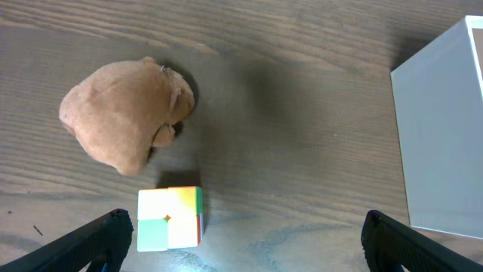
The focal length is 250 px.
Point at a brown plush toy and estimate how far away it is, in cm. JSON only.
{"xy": [121, 109], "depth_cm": 19.2}
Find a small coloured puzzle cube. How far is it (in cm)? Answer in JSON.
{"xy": [170, 206], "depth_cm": 20.6}
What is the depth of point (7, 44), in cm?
28.4
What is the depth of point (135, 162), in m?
0.22
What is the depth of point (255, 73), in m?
0.29
